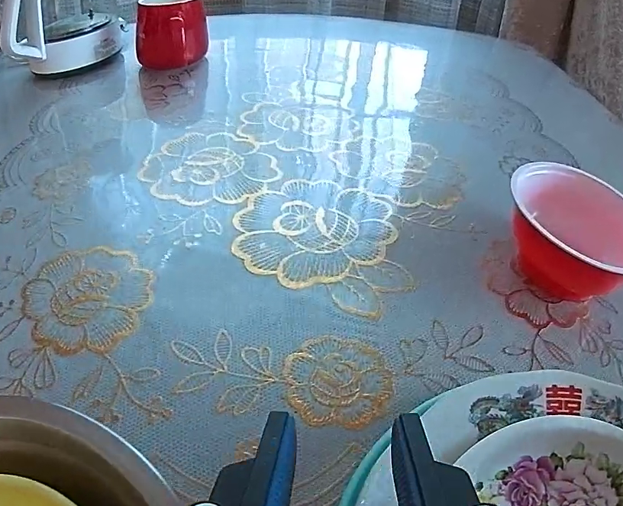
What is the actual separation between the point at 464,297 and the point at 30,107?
49.4cm

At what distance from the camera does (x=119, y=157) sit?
373 mm

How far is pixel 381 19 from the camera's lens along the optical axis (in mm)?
975

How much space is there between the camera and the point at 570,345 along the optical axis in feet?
0.843

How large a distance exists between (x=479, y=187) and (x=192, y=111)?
27.8cm

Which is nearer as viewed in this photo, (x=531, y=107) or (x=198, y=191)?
(x=198, y=191)

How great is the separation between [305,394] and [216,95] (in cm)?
35.0

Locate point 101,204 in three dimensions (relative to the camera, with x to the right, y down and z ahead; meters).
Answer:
(-0.157, -0.039, 0.325)

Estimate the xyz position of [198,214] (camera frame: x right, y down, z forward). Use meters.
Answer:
(-0.079, -0.028, 0.321)

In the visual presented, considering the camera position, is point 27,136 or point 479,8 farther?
point 479,8

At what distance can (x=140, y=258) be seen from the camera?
0.287m

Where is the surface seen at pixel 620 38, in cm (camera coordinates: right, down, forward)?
(59.2, -44.4, 70.6)

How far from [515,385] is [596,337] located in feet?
0.397

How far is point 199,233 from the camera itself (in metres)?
0.306

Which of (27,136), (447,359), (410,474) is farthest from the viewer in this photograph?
(27,136)

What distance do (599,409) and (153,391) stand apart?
22.0 centimetres

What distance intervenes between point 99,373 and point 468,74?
574mm

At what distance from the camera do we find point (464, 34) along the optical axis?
0.751m

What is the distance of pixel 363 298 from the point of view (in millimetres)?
274

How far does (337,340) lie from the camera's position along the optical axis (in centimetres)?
25.0

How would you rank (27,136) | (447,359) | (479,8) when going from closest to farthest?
(447,359) < (27,136) < (479,8)

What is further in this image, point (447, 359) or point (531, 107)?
point (531, 107)

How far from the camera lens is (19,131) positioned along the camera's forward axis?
1.348 ft
